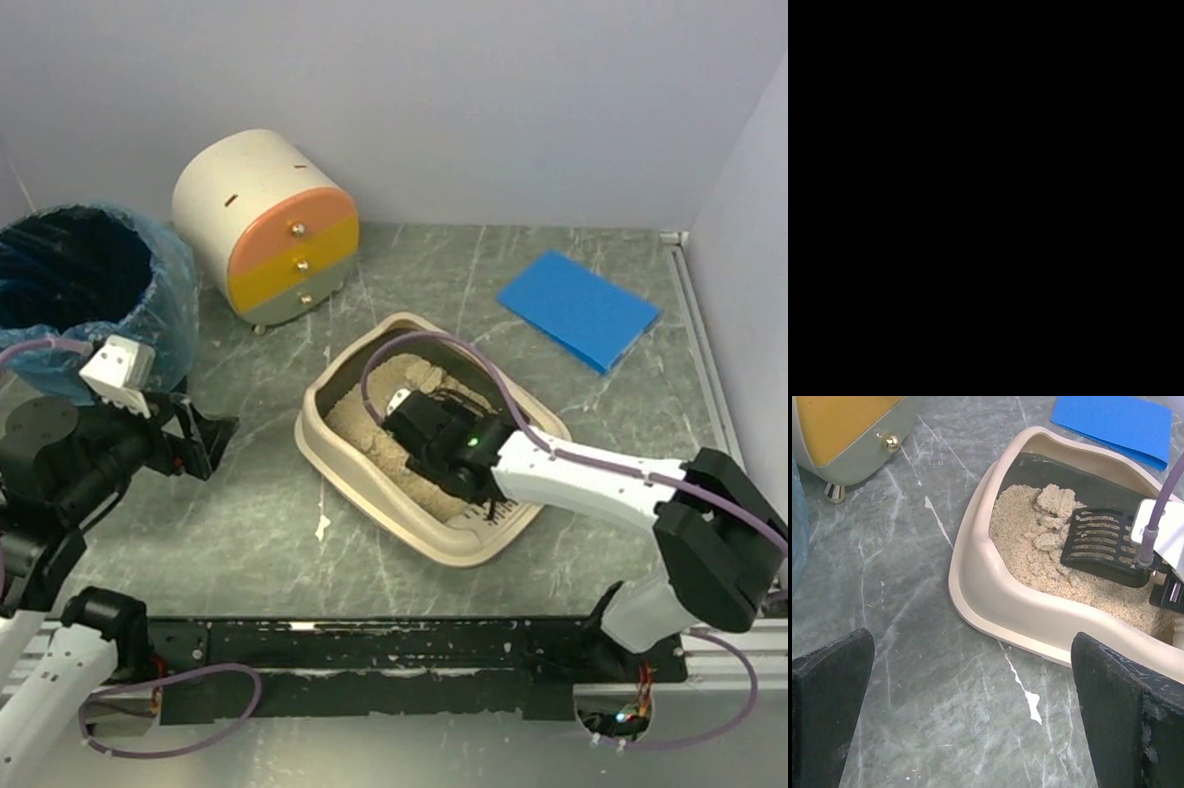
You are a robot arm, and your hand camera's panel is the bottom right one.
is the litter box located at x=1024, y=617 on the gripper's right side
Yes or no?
Yes
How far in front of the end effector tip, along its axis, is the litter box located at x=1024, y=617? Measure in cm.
12.8 centimetres
